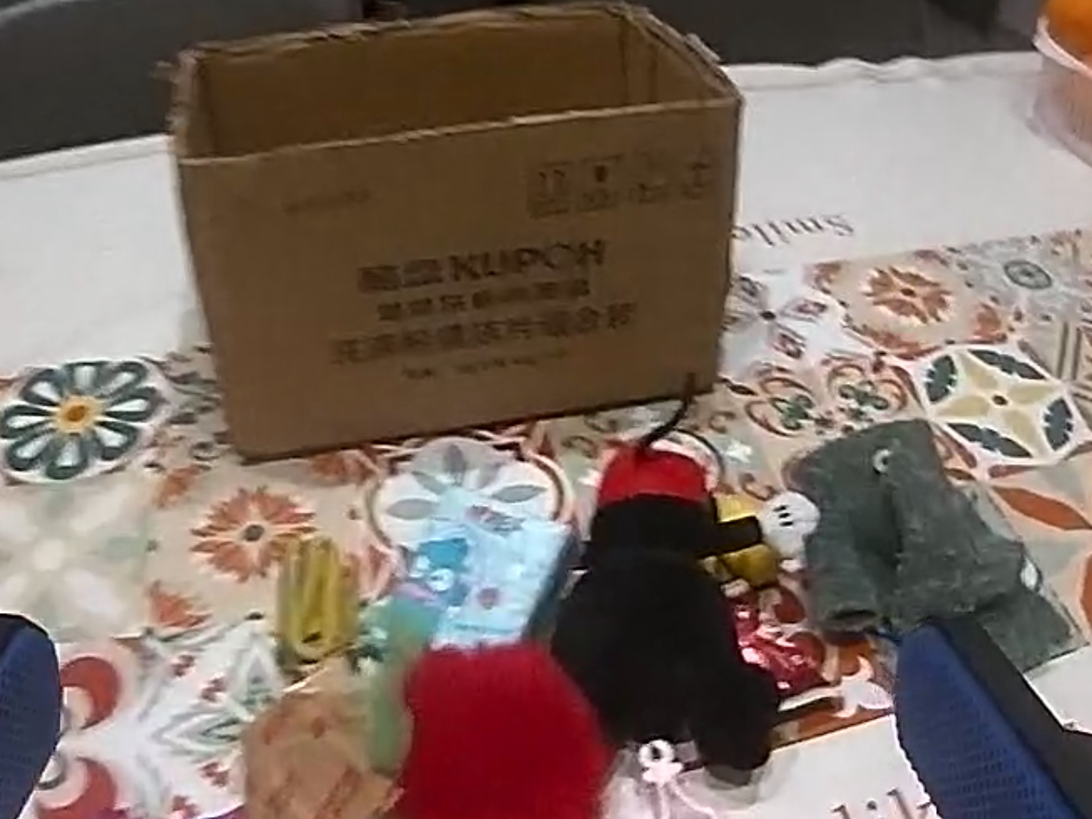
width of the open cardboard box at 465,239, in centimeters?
22.7 centimeters
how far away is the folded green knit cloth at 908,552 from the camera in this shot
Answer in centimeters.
34.8 centimeters
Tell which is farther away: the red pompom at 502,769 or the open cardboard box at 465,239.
the open cardboard box
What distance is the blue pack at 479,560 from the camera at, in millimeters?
353 millimeters
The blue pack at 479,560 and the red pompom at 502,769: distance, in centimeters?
8.9 centimeters
